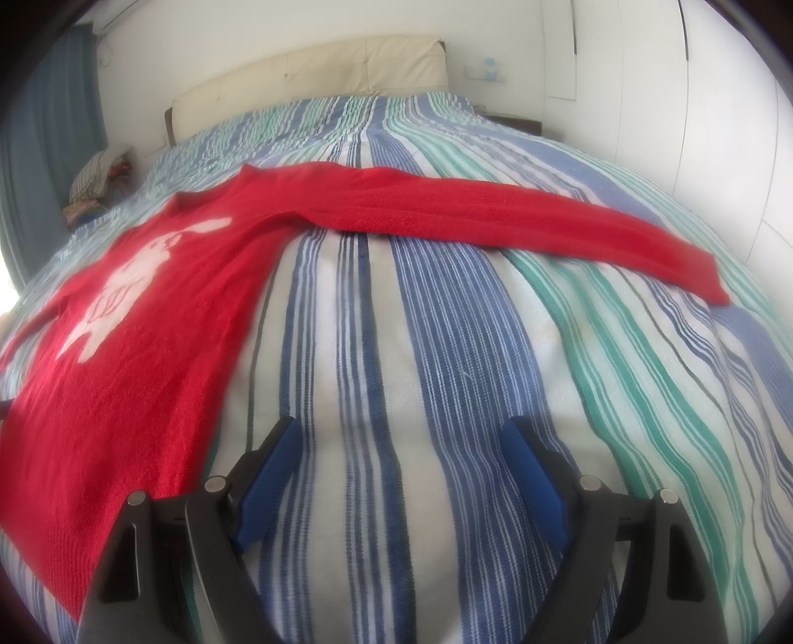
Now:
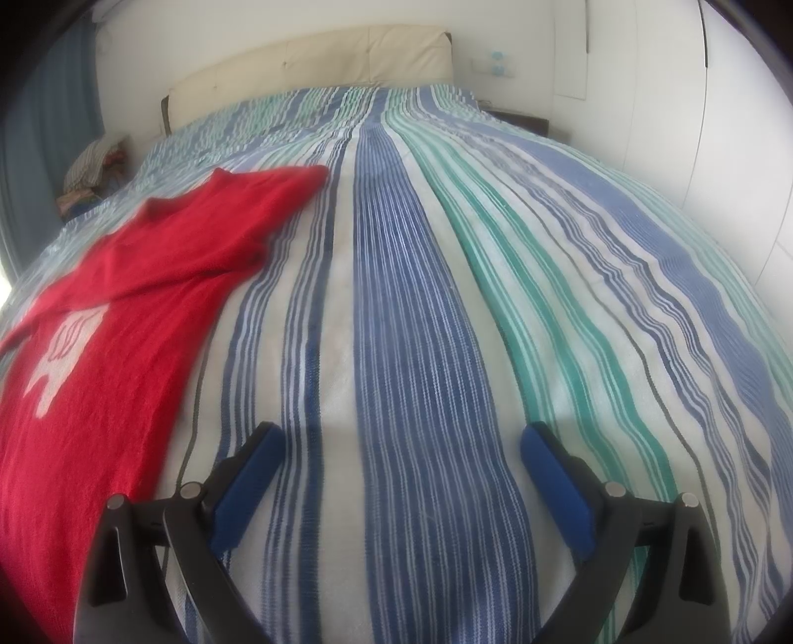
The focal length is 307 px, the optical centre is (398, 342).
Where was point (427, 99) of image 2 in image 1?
[425, 106]
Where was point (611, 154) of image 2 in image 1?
[603, 151]
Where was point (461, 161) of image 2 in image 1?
[463, 155]
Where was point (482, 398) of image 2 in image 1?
[498, 291]
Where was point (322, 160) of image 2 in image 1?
[342, 157]
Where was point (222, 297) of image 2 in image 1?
[281, 247]
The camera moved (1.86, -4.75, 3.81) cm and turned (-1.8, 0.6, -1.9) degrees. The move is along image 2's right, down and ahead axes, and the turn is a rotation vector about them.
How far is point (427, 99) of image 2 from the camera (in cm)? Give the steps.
Match in image 1: (425, 106)
Lens distortion: too large to triangulate
Depth by eye ~ 92.0 cm
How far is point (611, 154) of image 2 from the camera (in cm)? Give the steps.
Match in image 1: (603, 151)
Lens distortion: too large to triangulate
Depth by eye ~ 91.8 cm
